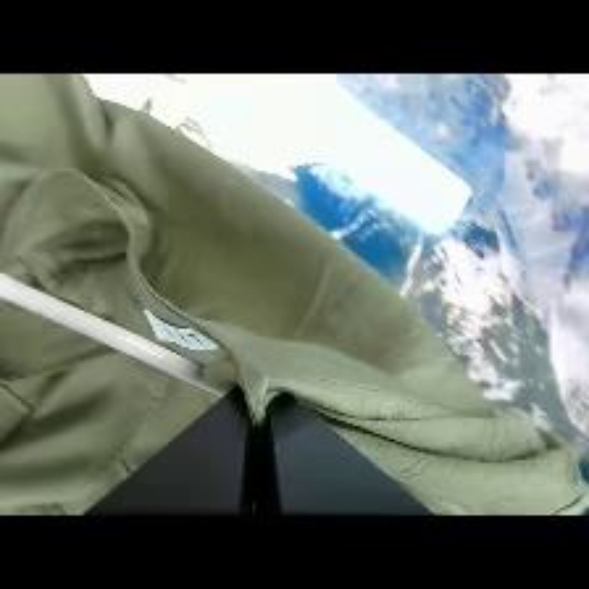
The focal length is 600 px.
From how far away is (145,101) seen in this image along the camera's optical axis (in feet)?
1.498

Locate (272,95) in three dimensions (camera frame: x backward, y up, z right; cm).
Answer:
(-47.7, 18.3, 1.4)

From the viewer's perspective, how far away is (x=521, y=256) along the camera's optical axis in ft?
1.704

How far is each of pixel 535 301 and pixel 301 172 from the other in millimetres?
233

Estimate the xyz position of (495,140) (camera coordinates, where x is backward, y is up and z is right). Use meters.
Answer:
(-0.508, 0.157, 0.202)

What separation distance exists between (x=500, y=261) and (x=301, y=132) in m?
0.203

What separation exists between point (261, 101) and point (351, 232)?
0.126 meters

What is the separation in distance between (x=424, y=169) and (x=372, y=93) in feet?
0.246

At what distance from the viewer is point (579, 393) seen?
537 mm

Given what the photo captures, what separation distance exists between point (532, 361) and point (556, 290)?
2.58 inches

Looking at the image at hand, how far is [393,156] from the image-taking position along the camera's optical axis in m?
0.492

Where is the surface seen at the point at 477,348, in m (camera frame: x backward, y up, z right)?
(-0.516, -0.018, 0.190)

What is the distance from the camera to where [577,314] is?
0.532 metres

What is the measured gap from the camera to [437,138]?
0.498 m

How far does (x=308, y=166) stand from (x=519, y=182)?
0.184 m

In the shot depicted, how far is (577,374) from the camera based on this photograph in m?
0.535

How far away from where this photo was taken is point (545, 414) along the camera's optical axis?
53.1 cm

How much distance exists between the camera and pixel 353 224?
19.28 inches
